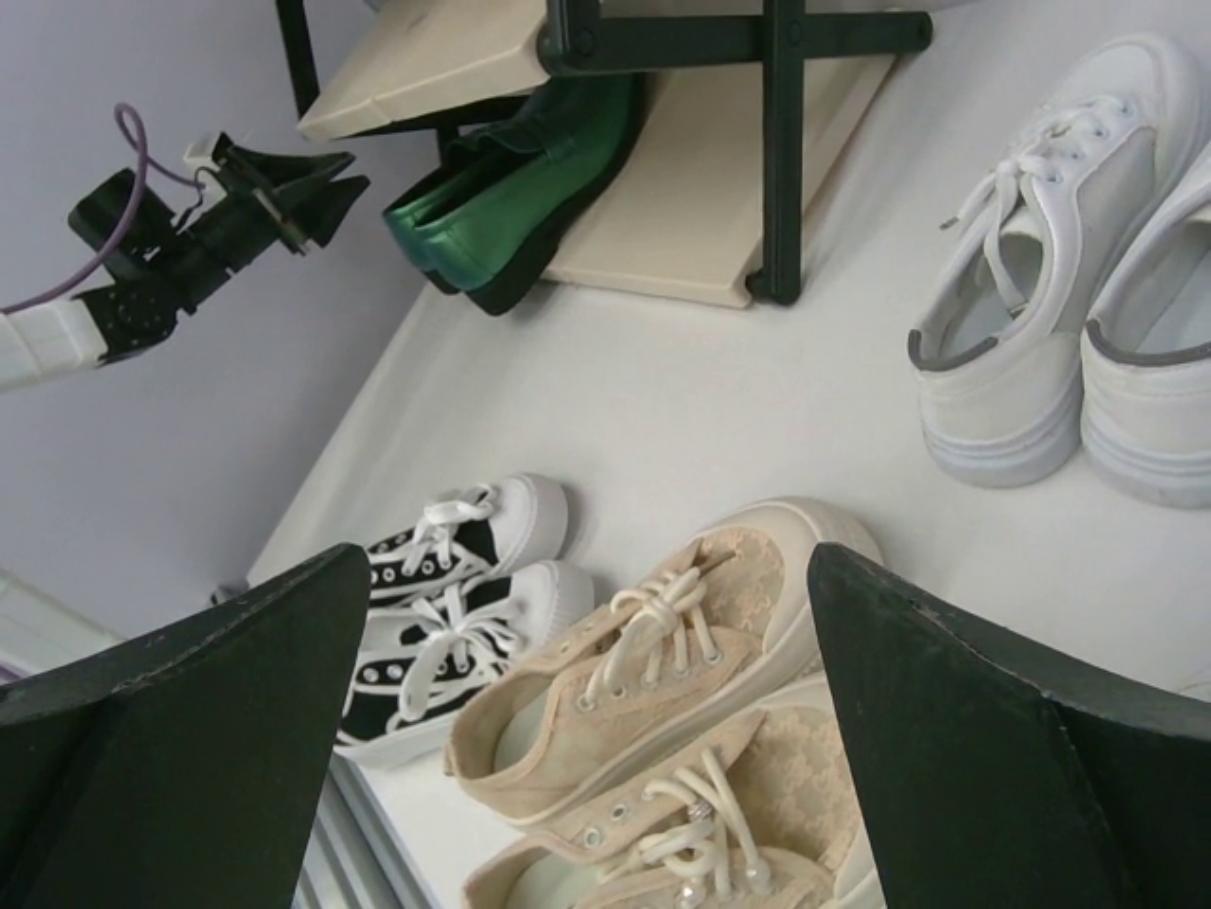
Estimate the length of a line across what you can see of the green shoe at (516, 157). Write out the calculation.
Real size ≈ 12.2 cm
Endpoints: (479, 130), (585, 209)
Size in pixels = √((585 - 479)² + (209 - 130)²) = 132 px
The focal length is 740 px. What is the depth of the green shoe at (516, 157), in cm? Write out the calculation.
Distance from the camera = focal length × real size / size in pixels = 740 × 12.2 / 132 = 68.4 cm
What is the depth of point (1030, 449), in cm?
32.2
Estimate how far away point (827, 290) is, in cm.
47.9
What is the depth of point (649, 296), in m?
0.599
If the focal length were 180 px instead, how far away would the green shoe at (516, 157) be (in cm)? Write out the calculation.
Distance from the camera = focal length × real size / size in pixels = 180 × 12.2 / 132 = 16.6 cm
